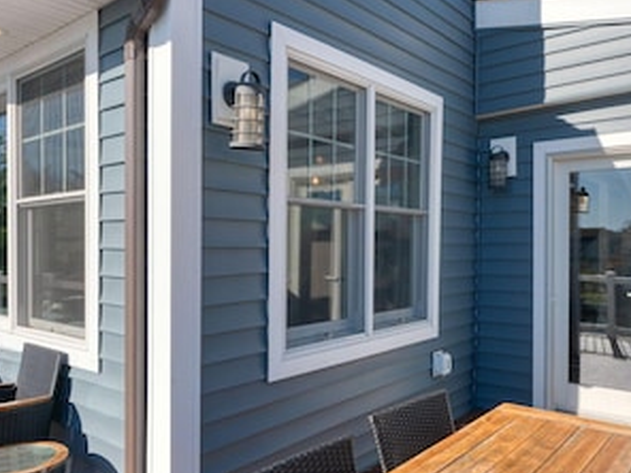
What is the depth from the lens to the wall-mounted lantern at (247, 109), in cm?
257.4
